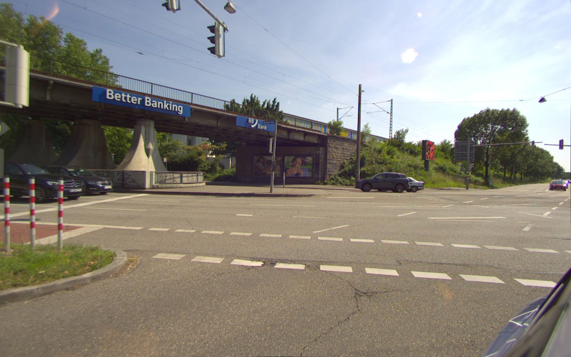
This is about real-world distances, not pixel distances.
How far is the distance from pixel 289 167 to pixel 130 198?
2442 cm

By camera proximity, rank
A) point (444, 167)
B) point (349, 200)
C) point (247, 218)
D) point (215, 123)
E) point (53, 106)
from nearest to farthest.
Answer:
point (247, 218), point (349, 200), point (53, 106), point (215, 123), point (444, 167)

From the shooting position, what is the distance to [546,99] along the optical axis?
25.1 meters

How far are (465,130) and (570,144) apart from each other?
1656cm

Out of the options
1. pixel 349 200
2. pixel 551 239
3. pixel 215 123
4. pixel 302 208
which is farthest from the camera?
pixel 215 123

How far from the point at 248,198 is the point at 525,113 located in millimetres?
53236

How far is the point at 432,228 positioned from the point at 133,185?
16201 mm

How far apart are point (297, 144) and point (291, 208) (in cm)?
2736

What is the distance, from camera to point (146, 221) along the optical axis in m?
8.16

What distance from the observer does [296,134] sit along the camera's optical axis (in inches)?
1358

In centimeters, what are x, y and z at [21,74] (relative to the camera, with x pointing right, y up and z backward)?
(-390, 145, -442)

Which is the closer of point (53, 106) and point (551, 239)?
point (551, 239)

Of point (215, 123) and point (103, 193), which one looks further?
point (215, 123)

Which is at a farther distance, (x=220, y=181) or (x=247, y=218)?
(x=220, y=181)

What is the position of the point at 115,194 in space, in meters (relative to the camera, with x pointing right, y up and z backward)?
(-9.29, -1.04, -16.51)

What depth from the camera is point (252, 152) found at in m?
38.1

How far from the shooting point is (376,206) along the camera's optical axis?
1274cm

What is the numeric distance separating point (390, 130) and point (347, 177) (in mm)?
18141

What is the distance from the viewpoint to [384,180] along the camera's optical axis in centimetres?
2482

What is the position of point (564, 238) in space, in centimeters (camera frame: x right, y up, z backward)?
(658, -143, -688)

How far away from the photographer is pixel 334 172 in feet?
126

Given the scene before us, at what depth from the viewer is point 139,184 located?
1757 cm

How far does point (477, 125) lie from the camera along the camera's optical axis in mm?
49480
